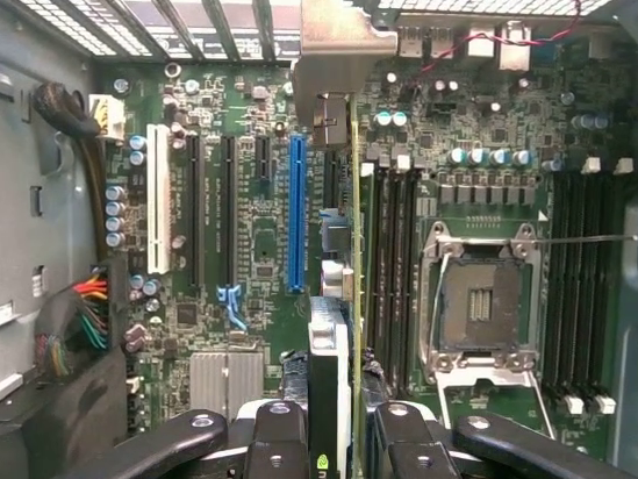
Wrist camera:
the open CPU socket at (484, 298) depth from viewpoint (centimeters): 29.1
farther item, the motherboard at (227, 216) vs the gpu at (331, 379): motherboard
front-most of the spot at pixel (453, 56), the spot at pixel (54, 263): spot at pixel (54, 263)
depth order the spot at pixel (319, 435) vs the spot at pixel (167, 126) - farther: spot at pixel (167, 126)
the spot at pixel (280, 284) distance from lens (centimeters): 28.3
the gpu at (331, 379) distance from the open CPU socket at (484, 298) (centimeters): 19.6
the spot at pixel (291, 180) z-depth (centimeters): 27.3
